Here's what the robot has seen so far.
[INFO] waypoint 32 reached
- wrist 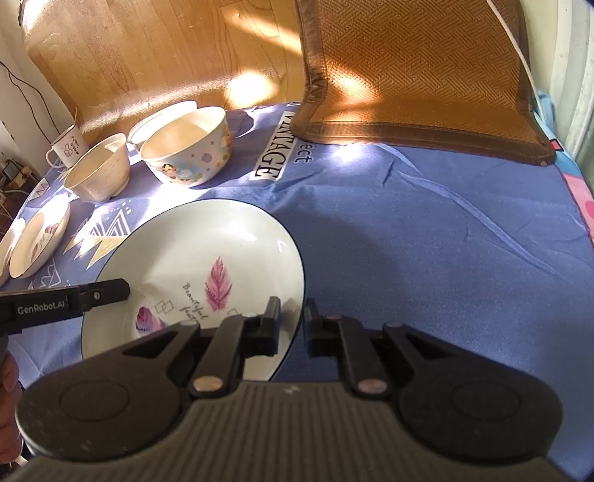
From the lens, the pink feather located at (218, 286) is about 0.179 m away.
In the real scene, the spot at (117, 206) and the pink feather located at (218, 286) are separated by 0.281 m, point to point.
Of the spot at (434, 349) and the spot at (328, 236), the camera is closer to the spot at (434, 349).
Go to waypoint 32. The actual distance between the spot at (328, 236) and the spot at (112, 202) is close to 0.336 m.
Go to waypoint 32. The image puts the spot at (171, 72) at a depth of 0.465 m.
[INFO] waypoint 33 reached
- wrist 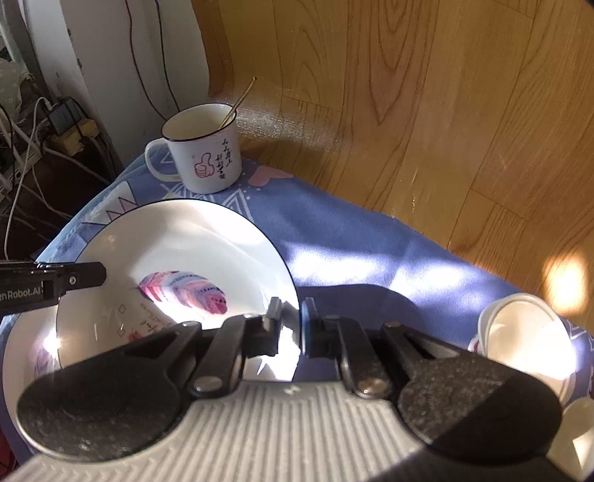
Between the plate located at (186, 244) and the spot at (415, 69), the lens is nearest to the plate located at (186, 244).
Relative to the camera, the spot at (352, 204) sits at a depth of 0.334 m.
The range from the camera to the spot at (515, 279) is 0.265 m.
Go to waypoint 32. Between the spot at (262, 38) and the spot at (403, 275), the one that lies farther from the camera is the spot at (262, 38).
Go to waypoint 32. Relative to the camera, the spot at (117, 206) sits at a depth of 0.346 m.
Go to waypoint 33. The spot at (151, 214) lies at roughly 0.176 m from the camera.
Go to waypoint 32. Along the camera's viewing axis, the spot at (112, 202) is 0.356 m out.
